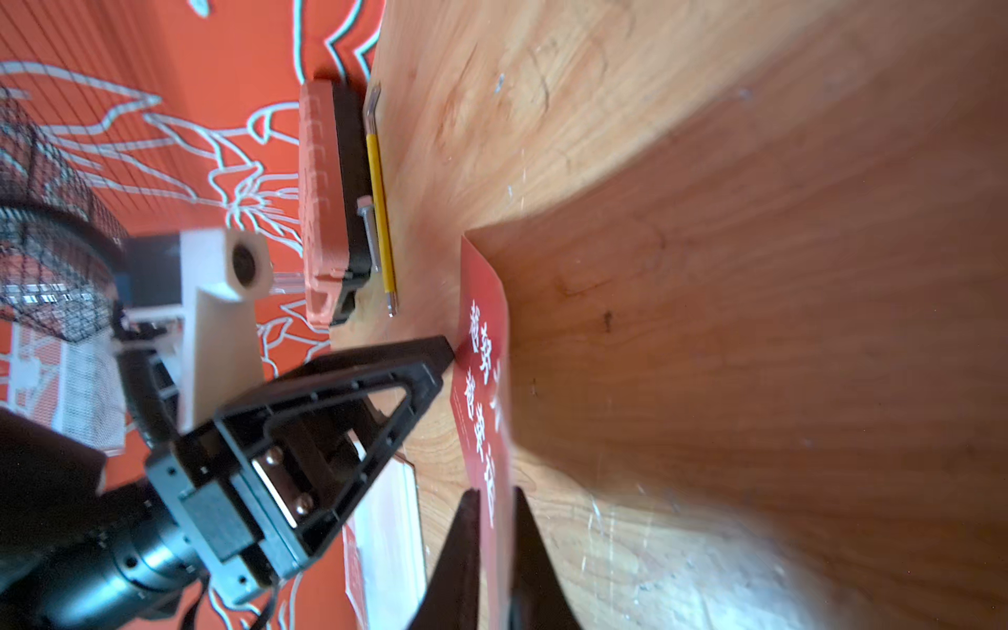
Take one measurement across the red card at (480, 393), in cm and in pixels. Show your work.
True size ≈ 12.0 cm
Endpoints: (477, 250), (485, 569)
Size in pixels = sqrt((485 - 477)^2 + (569 - 250)^2) = 319 px
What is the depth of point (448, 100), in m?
0.19
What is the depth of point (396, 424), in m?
0.16
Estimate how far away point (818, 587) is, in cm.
6.6
